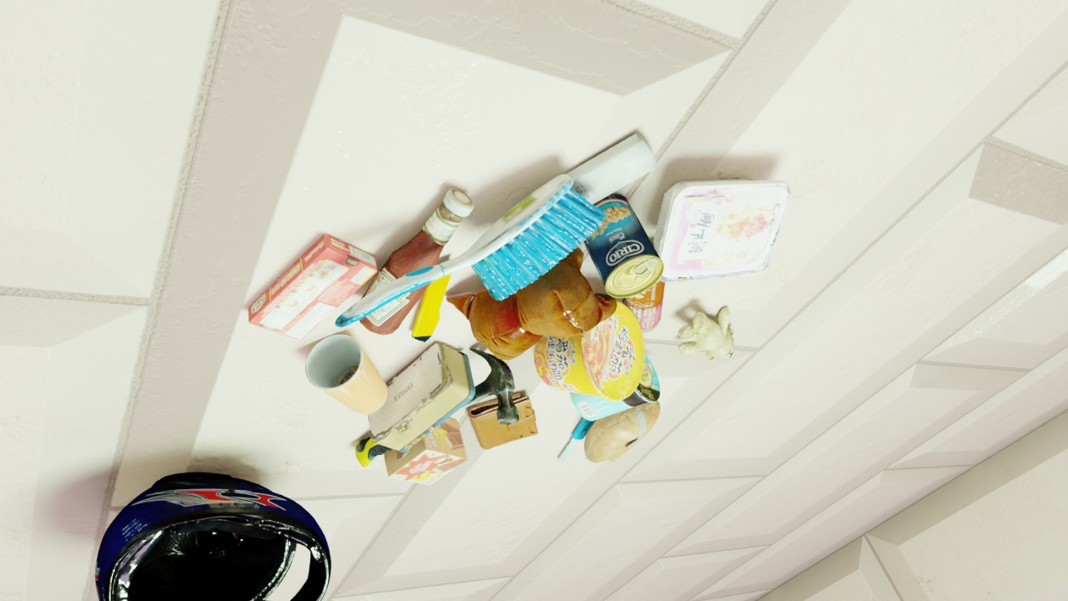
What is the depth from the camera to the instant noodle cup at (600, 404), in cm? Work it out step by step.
Edge pixels: (577, 412), (657, 372)
True size parallel to the image plane ≈ 14.5 cm
Size in pixels = sqrt((657 - 577)^2 + (412 - 372)^2) = 89 px
Focal length ≈ 770 px
Distance = focal length * true size / size in pixels = 770 * 14.5 / 89 = 125.4 cm
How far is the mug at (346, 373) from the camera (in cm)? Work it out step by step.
Edge pixels: (321, 340), (372, 413)
True size parallel to the image plane ≈ 12.2 cm
Size in pixels = sqrt((372 - 321)^2 + (413 - 340)^2) = 89 px
Distance = focal length * true size / size in pixels = 770 * 12.2 / 89 = 105.6 cm
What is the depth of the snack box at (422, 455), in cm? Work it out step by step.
Edge pixels: (388, 475), (461, 435)
True size parallel to the image plane ≈ 13.6 cm
Size in pixels = sqrt((461 - 388)^2 + (475 - 435)^2) = 83 px
Distance = focal length * true size / size in pixels = 770 * 13.6 / 83 = 126.2 cm
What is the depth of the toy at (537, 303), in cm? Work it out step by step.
Edge pixels: (479, 342), (607, 295)
True size parallel to the image plane ≈ 17.5 cm
Size in pixels = sqrt((607 - 479)^2 + (342 - 295)^2) = 136 px
Distance = focal length * true size / size in pixels = 770 * 17.5 / 136 = 99.1 cm
